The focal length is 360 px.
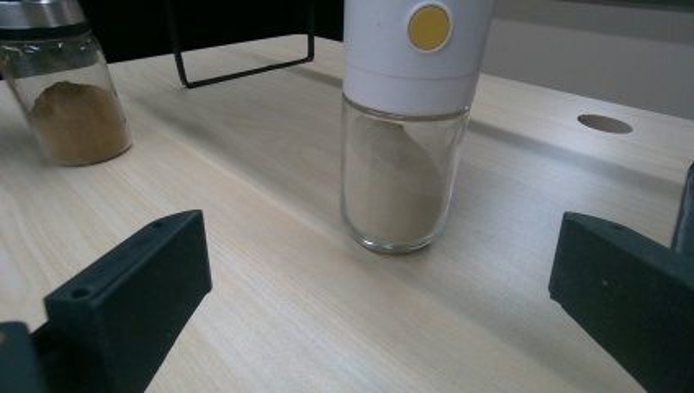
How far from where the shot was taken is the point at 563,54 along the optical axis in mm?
1351

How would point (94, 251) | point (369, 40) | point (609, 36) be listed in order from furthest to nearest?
point (609, 36), point (94, 251), point (369, 40)

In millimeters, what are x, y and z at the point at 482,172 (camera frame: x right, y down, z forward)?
(104, -19, 272)

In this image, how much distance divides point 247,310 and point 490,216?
15.7cm

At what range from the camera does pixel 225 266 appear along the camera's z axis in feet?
0.608

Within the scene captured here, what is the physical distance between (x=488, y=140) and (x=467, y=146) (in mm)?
29

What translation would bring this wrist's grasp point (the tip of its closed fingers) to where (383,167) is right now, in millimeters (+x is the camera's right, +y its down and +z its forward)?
(9, -22, 56)

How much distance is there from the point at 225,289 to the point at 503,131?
0.285 m

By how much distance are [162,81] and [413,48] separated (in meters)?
0.364

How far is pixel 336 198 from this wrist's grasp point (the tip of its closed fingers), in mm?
125

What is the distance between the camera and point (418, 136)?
15.7cm

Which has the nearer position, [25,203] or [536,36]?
[25,203]

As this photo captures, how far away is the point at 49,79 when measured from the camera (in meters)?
0.226

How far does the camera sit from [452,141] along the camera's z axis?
0.165 meters

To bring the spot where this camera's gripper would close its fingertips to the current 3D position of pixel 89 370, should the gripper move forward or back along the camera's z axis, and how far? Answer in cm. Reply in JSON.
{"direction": "back", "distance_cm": 6.1}

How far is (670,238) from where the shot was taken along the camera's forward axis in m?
0.220

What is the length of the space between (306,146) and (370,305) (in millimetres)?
166

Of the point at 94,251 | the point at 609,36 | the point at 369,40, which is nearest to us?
the point at 369,40

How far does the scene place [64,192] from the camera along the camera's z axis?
231mm

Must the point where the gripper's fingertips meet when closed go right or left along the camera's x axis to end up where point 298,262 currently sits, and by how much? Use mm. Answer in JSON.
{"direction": "left", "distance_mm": 34}

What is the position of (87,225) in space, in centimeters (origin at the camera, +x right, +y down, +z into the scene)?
(-15.3, 1.6, 21.0)

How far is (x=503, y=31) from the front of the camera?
57.41 inches

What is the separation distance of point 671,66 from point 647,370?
1562 millimetres

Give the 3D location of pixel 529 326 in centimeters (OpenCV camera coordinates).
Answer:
(8.5, 6.0, 16.4)

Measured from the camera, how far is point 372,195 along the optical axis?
7.04 inches

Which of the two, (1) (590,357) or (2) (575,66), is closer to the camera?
(1) (590,357)
